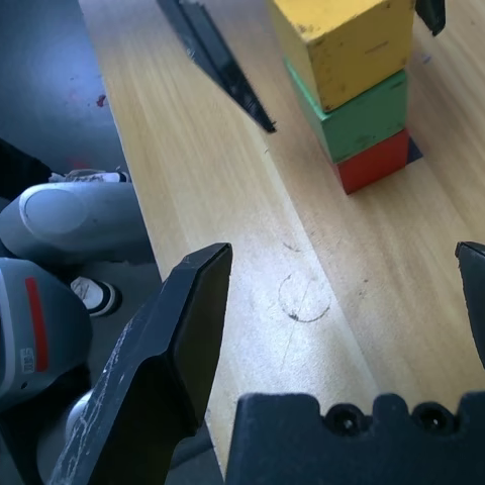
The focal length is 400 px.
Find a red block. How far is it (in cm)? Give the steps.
Location: (378, 162)
Edge pixels: (341, 180), (408, 146)
Apparent span = √((408 - 341)² + (180 - 146)²) = 75 px
Physical span ≈ 3.9 cm
Distance = focal length · physical span / apparent span = 400 · 3.9 / 75 = 20.8 cm
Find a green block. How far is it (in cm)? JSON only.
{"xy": [364, 112], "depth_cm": 16.7}
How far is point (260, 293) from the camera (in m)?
0.22
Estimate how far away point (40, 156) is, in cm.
143.0
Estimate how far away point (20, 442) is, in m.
0.35
